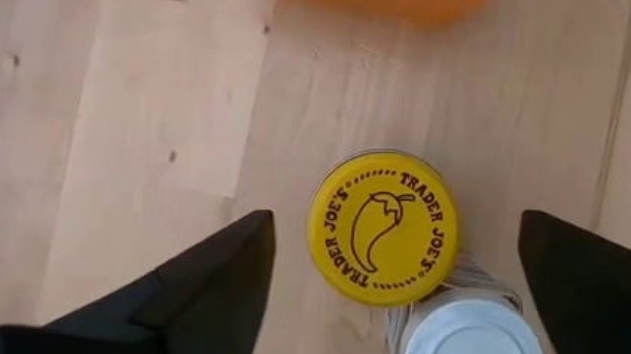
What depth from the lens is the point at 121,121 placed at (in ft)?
0.87

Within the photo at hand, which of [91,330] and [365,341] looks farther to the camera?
[365,341]

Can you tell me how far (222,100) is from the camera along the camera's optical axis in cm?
26.0

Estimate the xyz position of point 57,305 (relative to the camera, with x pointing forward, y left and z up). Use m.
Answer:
(0.272, 0.138, -0.069)

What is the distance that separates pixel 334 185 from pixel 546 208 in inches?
6.00

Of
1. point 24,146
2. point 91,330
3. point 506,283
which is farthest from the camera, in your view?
point 24,146

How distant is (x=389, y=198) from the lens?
0.487 feet

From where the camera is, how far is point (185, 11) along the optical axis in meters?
0.26

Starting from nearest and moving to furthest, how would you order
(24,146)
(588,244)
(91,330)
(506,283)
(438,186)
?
(91,330) → (588,244) → (438,186) → (506,283) → (24,146)

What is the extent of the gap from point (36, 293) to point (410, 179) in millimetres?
227

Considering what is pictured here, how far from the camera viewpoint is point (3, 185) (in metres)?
0.27

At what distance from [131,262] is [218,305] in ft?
0.69

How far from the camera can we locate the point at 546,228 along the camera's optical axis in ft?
0.30

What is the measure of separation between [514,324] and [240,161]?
0.16 m

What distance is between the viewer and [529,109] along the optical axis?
246 millimetres

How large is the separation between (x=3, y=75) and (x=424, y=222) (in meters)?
0.25

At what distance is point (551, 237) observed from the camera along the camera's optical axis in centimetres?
8.9

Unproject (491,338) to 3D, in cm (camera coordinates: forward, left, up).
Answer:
(14.7, -5.5, -5.0)

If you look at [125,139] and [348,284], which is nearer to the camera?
[348,284]

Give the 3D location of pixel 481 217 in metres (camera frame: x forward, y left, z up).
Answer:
(0.250, -0.088, -0.021)

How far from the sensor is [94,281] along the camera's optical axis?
0.27m
